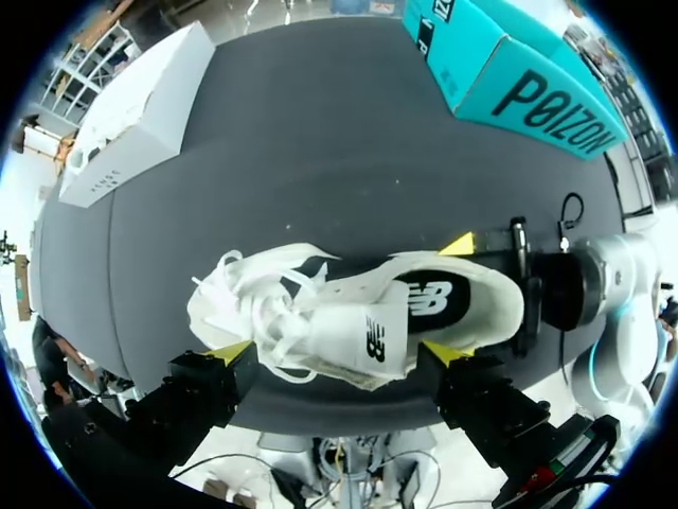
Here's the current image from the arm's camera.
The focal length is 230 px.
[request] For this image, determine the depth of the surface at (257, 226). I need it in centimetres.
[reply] I'd estimate 23.2 cm.
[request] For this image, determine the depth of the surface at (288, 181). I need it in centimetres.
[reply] I'd estimate 23.2 cm.
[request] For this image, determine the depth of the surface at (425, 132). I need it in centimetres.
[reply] I'd estimate 22.9 cm.
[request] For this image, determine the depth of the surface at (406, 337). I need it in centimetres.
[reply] I'd estimate 10.1 cm.
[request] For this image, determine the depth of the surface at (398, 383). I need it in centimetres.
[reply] I'd estimate 22.1 cm.
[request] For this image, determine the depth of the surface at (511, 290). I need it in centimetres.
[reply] I'd estimate 11.2 cm.
